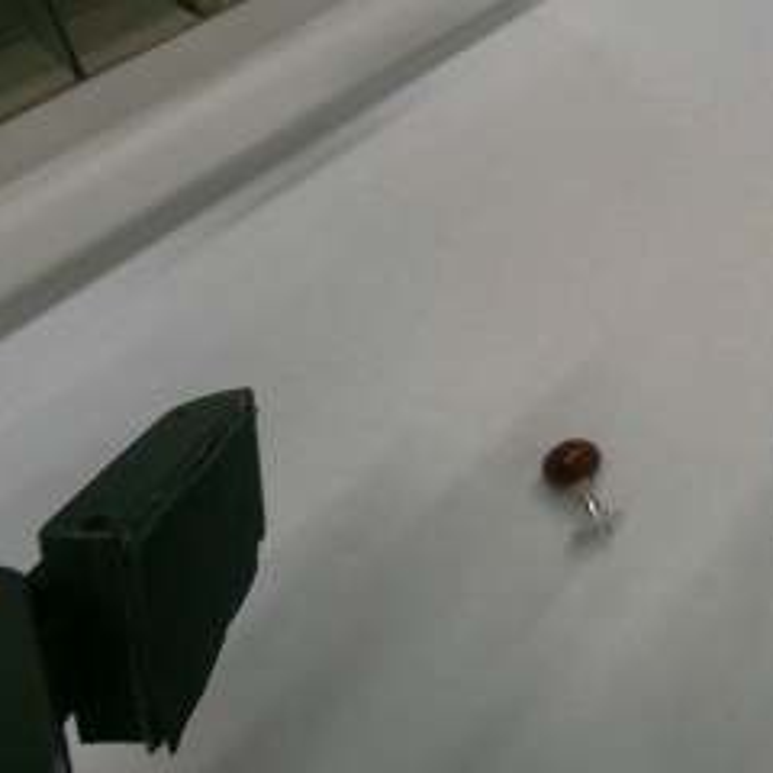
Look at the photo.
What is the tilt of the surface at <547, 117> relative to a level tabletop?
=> 0 degrees
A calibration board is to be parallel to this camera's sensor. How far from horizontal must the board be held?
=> 26 degrees
